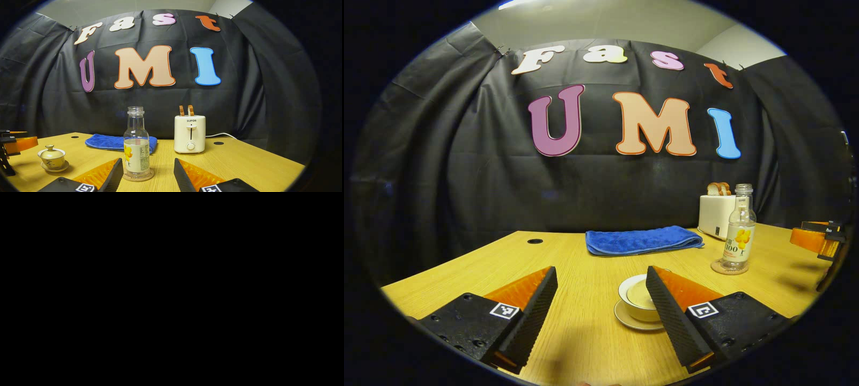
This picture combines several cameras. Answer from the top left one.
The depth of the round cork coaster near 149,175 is 21.8 cm.
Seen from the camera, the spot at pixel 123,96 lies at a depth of 67.6 cm.
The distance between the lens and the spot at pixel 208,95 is 67.4 cm.
